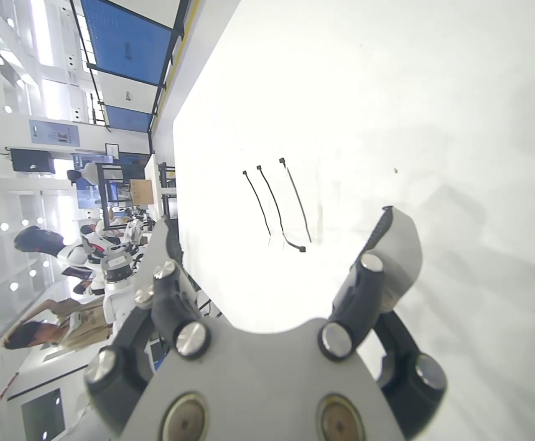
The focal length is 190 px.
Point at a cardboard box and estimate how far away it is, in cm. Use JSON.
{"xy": [140, 187], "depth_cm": 163.1}
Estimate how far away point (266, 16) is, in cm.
24.2
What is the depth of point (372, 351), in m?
0.171
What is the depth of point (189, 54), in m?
2.248
